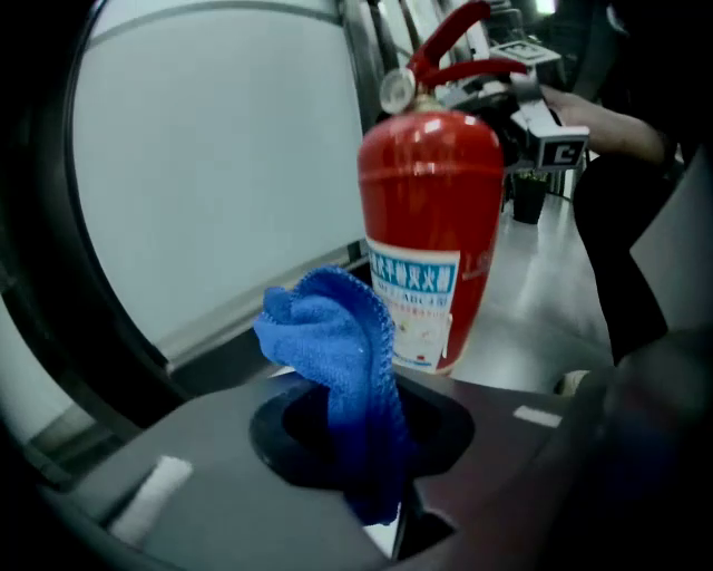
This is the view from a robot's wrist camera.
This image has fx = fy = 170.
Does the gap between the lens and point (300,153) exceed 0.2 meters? yes
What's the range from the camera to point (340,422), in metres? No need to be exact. roughly 0.08 meters
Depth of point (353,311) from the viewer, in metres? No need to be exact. roughly 0.10 meters
